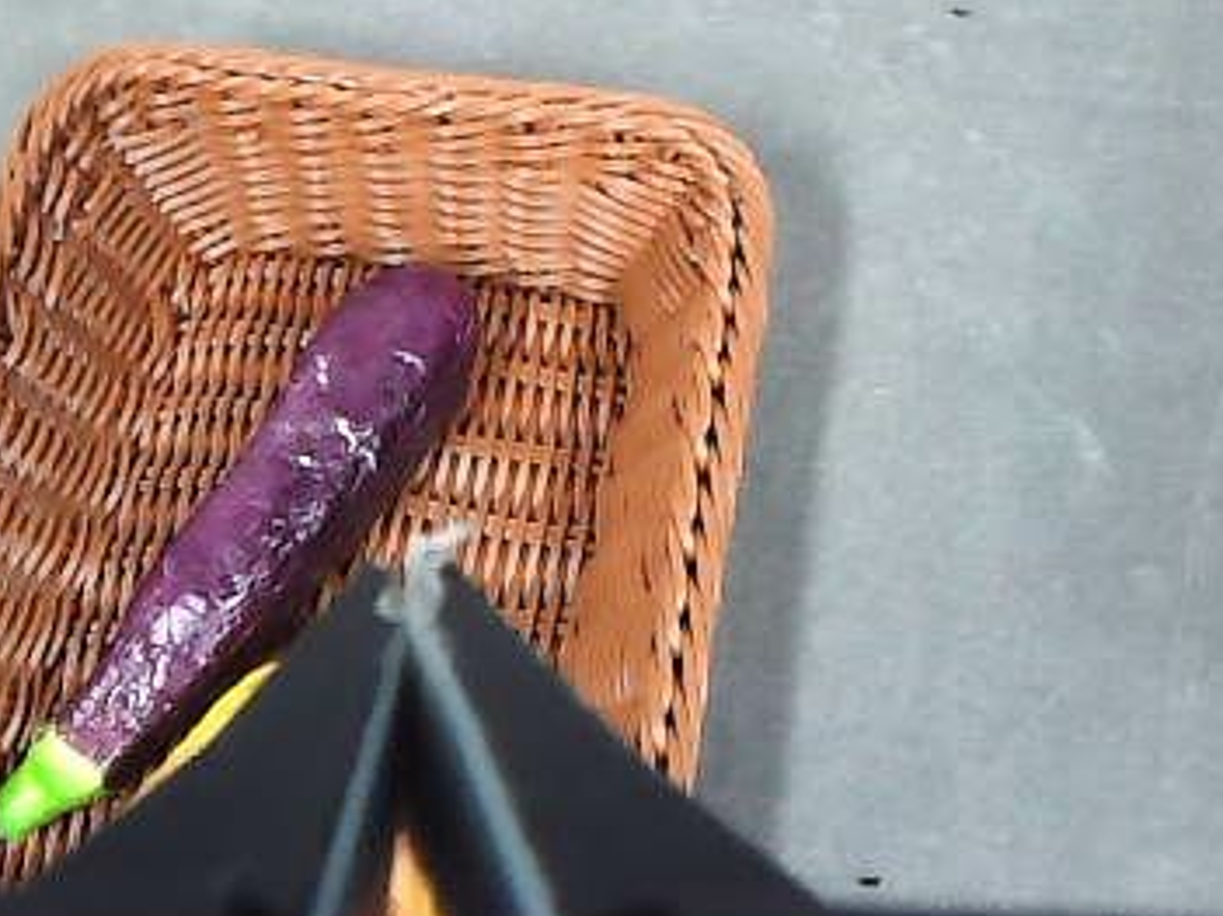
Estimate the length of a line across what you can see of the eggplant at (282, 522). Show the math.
True span ≈ 15.0 cm
Opposite edges: (88, 802), (454, 276)
Apparent span = sqrt((454 - 88)^2 + (802 - 276)^2) = 641 px
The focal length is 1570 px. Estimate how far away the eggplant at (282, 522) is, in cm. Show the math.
Distance from the camera = focal length * true span / apparent span = 1570 * 15.0 / 641 = 36.7 cm
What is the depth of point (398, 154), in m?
0.404
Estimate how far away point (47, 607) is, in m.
0.395
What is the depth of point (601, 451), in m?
0.413
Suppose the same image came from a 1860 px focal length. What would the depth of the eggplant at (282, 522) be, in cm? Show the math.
Distance from the camera = focal length * true span / apparent span = 1860 * 15.0 / 641 = 43.5 cm
